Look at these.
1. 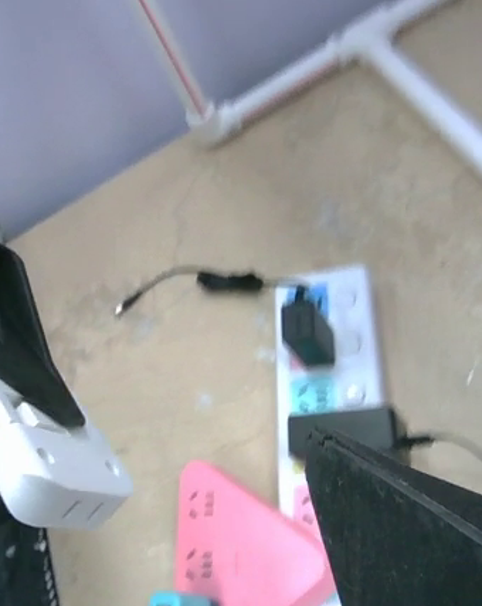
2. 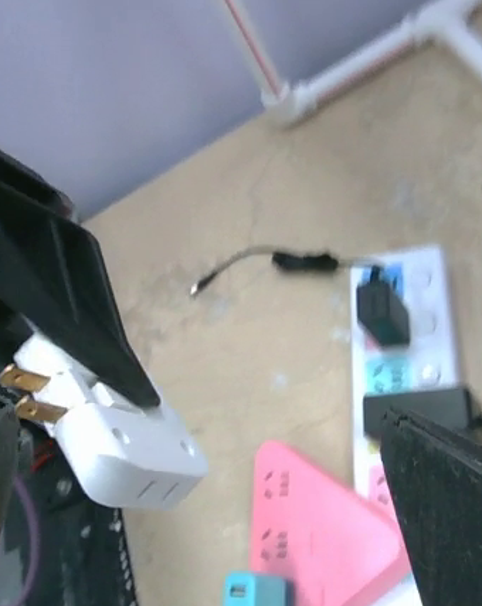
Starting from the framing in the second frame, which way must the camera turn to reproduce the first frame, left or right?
right
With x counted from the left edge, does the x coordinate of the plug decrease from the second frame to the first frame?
yes
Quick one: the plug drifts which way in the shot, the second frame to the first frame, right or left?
left
